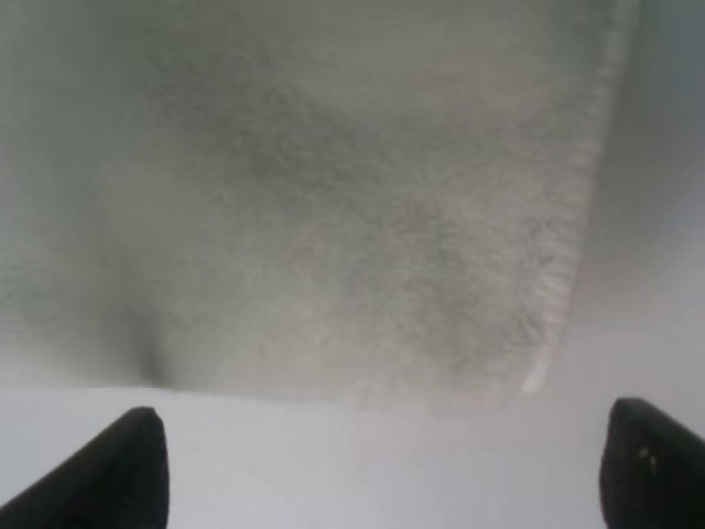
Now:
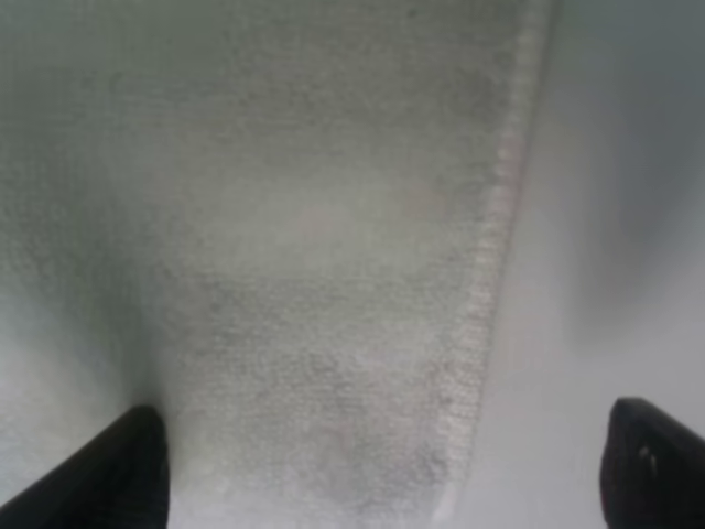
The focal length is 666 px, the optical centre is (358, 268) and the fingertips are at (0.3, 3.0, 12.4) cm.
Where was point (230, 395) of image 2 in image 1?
[336, 235]
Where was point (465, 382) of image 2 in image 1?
[567, 240]
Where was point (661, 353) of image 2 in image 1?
out of view
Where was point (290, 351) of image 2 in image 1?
[397, 194]
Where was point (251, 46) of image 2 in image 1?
out of view
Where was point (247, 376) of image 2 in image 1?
[354, 216]
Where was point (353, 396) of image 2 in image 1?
[454, 248]
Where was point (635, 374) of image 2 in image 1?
out of view
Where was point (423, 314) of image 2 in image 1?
[531, 165]
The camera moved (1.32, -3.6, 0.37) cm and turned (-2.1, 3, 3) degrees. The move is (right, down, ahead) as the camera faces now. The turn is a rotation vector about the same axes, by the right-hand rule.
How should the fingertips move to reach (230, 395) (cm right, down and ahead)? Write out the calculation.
Same point in image 1: (336, 235)
Lens distortion: small
Without the rotation = (336, 235) rotated by (2.1, -3, -3) degrees = (299, 212)
Disparity in y = 212 - 395 = -183 px
Pixels from centre = 212 - 268 = -56 px
Depth = (focal length · move down - pixels from centre · move ahead) / disparity = (666 · (-3.6) - (-56) · 0.37) / (-183) = (-2397.6 - (-20.72)) / (-183) = -2376.88 / (-183) = 13.0 cm
Right of the camera = (x - centre x) · depth / focal length = (230 - 358) · 13.0 / 666 = -2.5 cm
Down from the camera = (y - centre y) · depth / focal length = (395 - 268) · 13.0 / 666 = 2.5 cm
From the fingertips = (right, down, depth) - fingertips = (-2.5, 2.5, 13.0) - (0.3, 3.0, 12.4) = (-2.8, -0.5, 0.6) cm
Would the fingertips close on that exact spot? maybe
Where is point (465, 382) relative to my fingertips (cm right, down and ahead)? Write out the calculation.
Same point in image 1: (567, 240)
Lens distortion: small
Without the rotation = (567, 240) rotated by (2.1, -3, -3) degrees = (527, 206)
Disparity in y = 206 - 382 = -176 px
Pixels from centre = 206 - 268 = -62 px
Depth = (focal length · move down - pixels from centre · move ahead) / disparity = (666 · (-3.6) - (-62) · 0.37) / (-176) = (-2397.6 - (-22.94)) / (-176) = -2374.66 / (-176) = 13.5 cm
Right of the camera = (x - centre x) · depth / focal length = (465 - 358) · 13.5 / 666 = 2.2 cm
Down from the camera = (y - centre y) · depth / focal length = (382 - 268) · 13.5 / 666 = 2.3 cm
From the fingertips = (right, down, depth) - fingertips = (2.2, 2.3, 13.5) - (0.3, 3.0, 12.4) = (1.9, -0.7, 1.1) cm
Would the fingertips close on that exact spot? maybe
